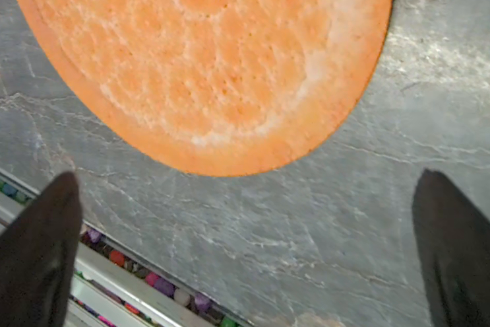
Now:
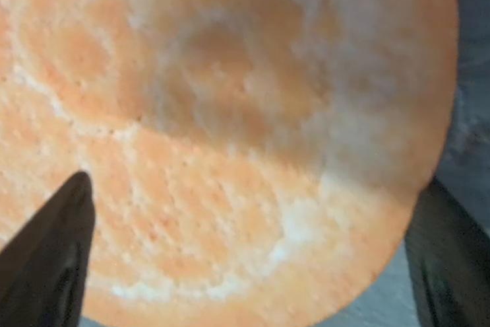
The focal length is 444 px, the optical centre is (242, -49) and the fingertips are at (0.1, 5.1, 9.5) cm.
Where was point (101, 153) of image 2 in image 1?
[199, 32]
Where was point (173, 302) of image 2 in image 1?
[231, 143]
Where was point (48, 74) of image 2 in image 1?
out of view
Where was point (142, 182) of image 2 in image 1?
[222, 50]
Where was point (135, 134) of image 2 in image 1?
[222, 17]
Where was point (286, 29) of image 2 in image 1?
out of view
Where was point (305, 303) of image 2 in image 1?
[316, 127]
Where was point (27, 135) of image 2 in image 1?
[154, 23]
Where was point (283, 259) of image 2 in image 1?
[304, 95]
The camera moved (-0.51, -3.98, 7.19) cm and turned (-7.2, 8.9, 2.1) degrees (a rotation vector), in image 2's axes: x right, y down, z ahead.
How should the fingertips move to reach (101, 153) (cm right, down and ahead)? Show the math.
Match in image 1: (199, 32)
Lens distortion: small
With the camera's turn undone = (199, 32) rotated by (7.2, -8.9, -2.1) degrees = (131, -21)
Shift in y = -21 − 153 = -174 px
Pixels from centre = -21 − (-49) = 28 px
Depth = (focal length × move down − pixels from centre × move ahead) / shift = (444 × (-3.98) − 28 × 7.19) / (-174) = (-1767.12 − 201.32) / (-174) = -1968.44 / (-174) = 11.3 cm
Right of the camera ≈ -3.6 cm
Down from the camera ≈ 4.8 cm
From the fingertips = (right, down, depth) − fingertips = (-3.6, 4.8, 11.3) − (0.1, 5.1, 9.5) = (-3.7, -0.3, 1.8) cm
Between the fingers? no
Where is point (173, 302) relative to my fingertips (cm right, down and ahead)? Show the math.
Match in image 1: (231, 143)
Lens distortion: small
With the camera's turn undone = (231, 143) rotated by (7.2, -8.9, -2.1) degrees = (169, 84)
Shift in y = 84 − 302 = -218 px
Pixels from centre = 84 − (-49) = 133 px
Depth = (focal length × move down − pixels from centre × move ahead) / shift = (444 × (-3.98) − 133 × 7.19) / (-218) = (-1767.12 − 956.27) / (-218) = -2723.39 / (-218) = 12.5 cm
Right of the camera ≈ -2.0 cm
Down from the camera ≈ 9.2 cm
From the fingertips = (right, down, depth) − fingertips = (-2.0, 9.2, 12.5) − (0.1, 5.1, 9.5) = (-2.1, 4.1, 3.0) cm
Between the fingers? no
